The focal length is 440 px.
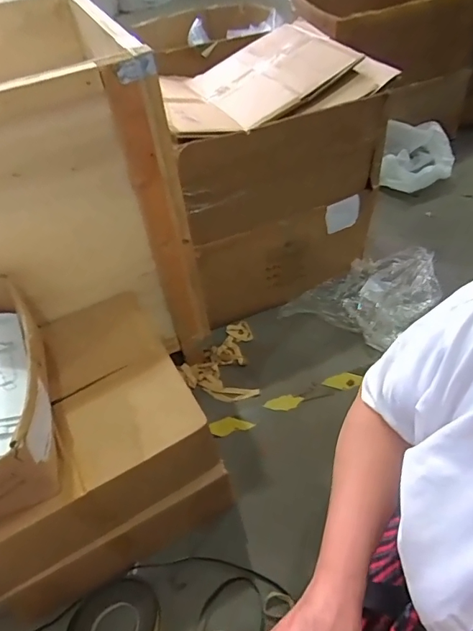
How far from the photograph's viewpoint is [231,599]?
815 mm

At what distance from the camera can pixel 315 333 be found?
121.9 centimetres

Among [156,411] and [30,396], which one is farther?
[156,411]

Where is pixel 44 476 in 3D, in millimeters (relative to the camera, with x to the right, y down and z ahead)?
(-266, 223, 606)

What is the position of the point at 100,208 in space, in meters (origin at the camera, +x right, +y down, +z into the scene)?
(-0.240, -0.188, 0.769)

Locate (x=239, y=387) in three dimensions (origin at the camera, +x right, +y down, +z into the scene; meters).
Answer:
(0.006, 0.182, 1.113)

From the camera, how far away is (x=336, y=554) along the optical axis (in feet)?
1.08

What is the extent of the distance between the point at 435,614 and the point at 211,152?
90.2 centimetres

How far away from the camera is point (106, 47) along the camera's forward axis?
689 mm

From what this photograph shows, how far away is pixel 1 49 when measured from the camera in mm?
980

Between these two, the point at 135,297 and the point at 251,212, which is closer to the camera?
the point at 135,297

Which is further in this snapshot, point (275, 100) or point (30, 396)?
point (275, 100)

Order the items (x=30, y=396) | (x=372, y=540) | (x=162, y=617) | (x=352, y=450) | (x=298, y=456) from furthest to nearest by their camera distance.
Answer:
(x=298, y=456), (x=162, y=617), (x=30, y=396), (x=352, y=450), (x=372, y=540)

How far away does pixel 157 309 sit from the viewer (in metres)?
0.96

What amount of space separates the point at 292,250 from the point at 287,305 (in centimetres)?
18.9

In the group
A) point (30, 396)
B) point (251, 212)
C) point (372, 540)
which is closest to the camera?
point (372, 540)

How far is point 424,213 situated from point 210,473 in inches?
48.78

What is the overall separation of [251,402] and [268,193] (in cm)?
54.9

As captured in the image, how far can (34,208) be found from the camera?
0.71 meters

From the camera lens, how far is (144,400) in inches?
28.85

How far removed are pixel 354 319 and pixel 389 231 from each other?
46.3 centimetres

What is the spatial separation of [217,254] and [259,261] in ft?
0.43

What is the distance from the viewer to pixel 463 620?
24.7 cm
